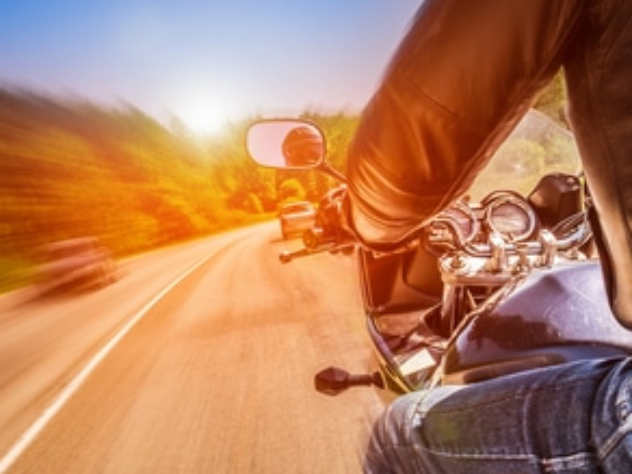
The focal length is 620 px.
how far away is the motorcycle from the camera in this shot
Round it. 90cm
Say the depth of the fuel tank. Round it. 90cm
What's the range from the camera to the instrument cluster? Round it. 127cm
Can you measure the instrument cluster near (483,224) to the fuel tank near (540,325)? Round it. 42cm
